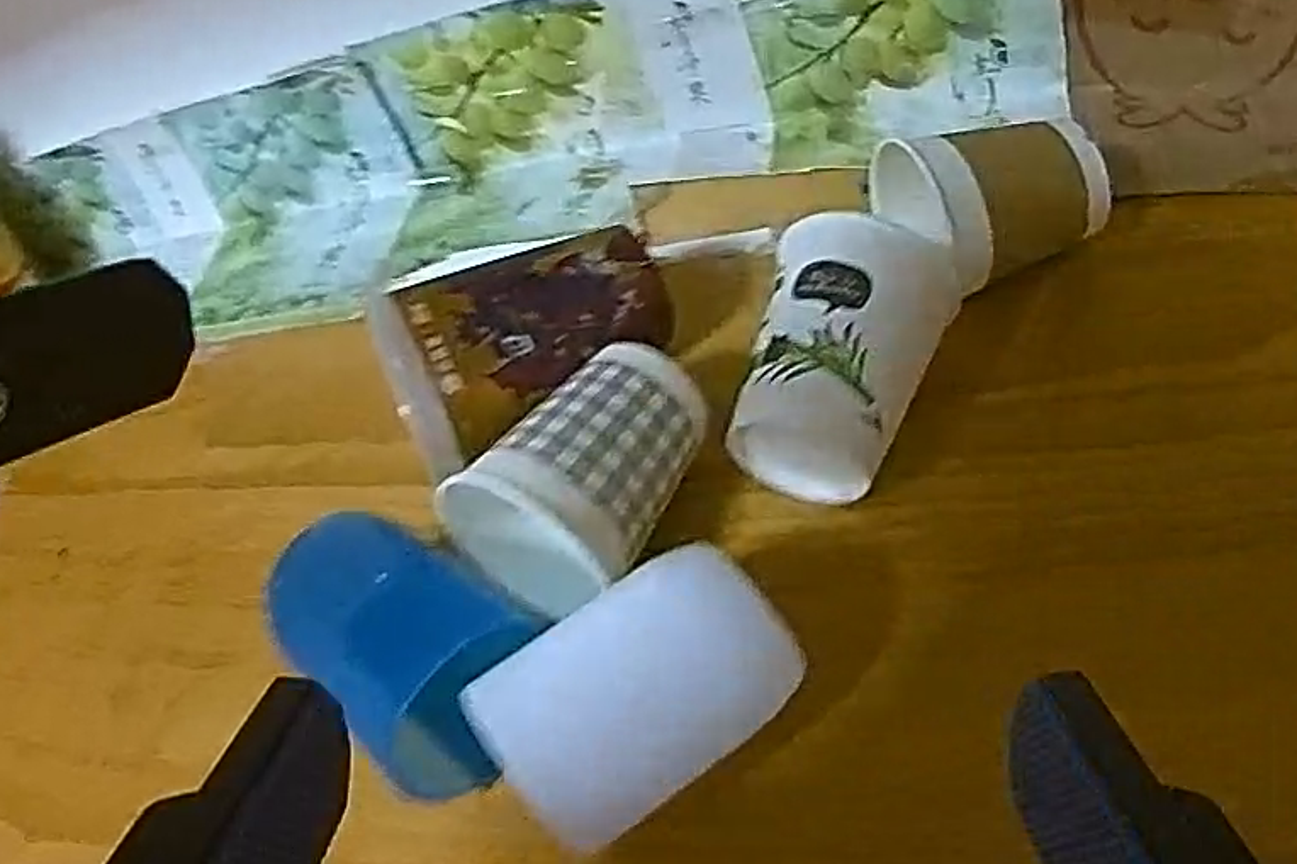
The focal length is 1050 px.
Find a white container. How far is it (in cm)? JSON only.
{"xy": [671, 669], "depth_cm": 29.4}
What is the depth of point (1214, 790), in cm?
26.8
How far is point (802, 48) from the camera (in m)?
0.50
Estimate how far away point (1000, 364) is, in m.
0.40
